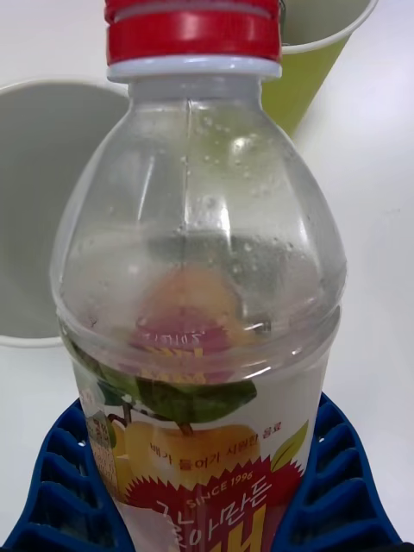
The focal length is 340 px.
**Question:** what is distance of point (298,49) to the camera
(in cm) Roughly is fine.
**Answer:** 28

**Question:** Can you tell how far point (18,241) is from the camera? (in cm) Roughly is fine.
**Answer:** 35

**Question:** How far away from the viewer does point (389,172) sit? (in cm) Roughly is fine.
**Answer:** 51

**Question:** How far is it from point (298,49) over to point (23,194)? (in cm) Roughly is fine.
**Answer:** 29

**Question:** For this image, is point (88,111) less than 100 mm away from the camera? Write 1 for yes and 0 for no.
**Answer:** 0

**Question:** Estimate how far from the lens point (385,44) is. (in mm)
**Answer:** 564

